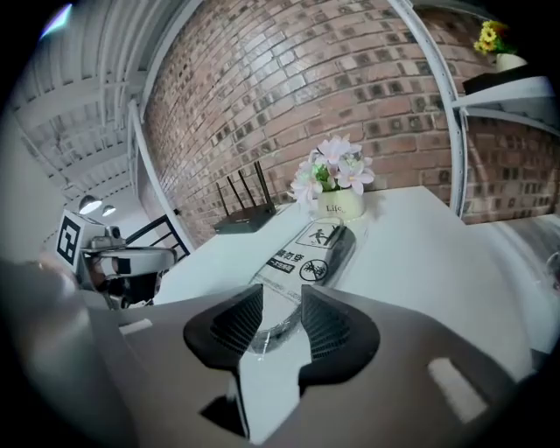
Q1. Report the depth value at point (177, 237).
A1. 1.439 metres.

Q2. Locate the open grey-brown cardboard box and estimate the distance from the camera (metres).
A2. Not in frame.

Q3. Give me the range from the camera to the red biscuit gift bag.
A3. Not in view.

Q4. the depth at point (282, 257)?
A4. 0.215 metres.

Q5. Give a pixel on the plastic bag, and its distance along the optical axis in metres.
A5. (309, 256), 0.192 metres

